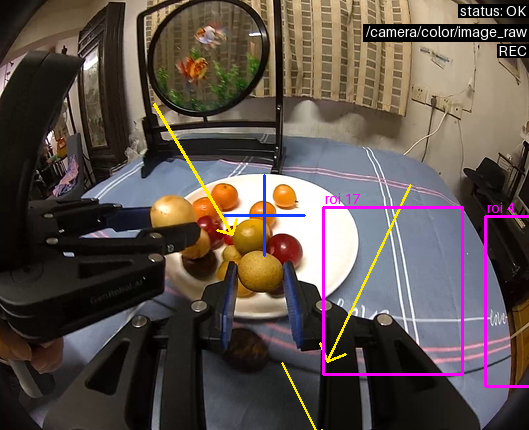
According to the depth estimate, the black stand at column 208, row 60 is 32 cm from the camera.
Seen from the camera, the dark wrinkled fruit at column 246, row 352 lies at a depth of 14 cm.
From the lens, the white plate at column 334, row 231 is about 26 cm away.
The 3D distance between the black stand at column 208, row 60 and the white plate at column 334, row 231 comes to 41 cm.
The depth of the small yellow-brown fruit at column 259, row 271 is 11 cm.
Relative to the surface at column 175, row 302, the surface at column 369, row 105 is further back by 48 cm.
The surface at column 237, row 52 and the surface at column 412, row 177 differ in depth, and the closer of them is the surface at column 237, row 52.
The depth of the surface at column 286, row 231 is 28 cm.
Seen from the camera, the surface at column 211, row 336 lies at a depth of 6 cm.
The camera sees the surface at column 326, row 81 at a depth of 73 cm.
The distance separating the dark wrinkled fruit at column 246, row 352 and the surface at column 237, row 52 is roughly 47 cm.
